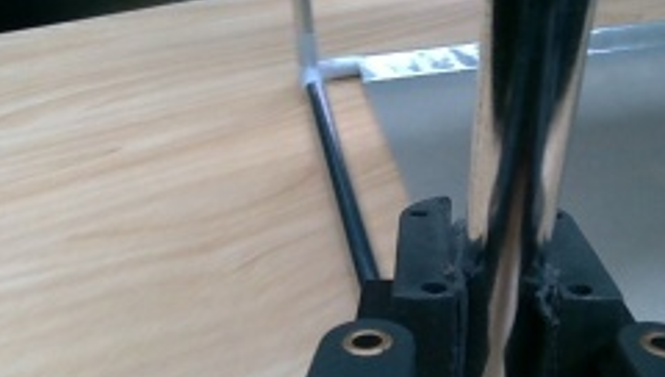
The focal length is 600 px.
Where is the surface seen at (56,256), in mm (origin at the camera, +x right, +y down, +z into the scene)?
(-101, 26, 238)

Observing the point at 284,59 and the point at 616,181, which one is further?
the point at 284,59

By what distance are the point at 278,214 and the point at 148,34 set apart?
212mm

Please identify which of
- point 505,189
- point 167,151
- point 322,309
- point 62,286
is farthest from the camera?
point 167,151

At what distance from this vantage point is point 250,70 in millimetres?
353

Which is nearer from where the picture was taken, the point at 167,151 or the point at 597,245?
the point at 597,245

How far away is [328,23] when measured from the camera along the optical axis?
15.79 inches

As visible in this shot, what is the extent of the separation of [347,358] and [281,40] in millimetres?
338

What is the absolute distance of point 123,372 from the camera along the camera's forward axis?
19.1cm

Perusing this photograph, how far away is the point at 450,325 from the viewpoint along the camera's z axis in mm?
77

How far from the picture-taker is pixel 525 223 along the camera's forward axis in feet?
0.243

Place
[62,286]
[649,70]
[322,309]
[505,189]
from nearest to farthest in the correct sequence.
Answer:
[505,189], [322,309], [62,286], [649,70]

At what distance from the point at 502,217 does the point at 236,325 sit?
0.143m

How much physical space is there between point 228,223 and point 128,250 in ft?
0.122

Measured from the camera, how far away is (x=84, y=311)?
21.3 cm

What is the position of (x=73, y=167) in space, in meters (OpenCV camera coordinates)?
(-0.113, -0.009, 0.286)

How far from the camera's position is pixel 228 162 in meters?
0.280

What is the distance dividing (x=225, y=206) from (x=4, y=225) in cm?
8.5

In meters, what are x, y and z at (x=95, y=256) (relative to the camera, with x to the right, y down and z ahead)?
(-0.086, 0.026, 0.236)

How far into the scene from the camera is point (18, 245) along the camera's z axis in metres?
0.246

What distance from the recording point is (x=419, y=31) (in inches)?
15.02

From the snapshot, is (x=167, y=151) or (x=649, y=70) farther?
(x=649, y=70)

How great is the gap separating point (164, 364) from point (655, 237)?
7.03 inches
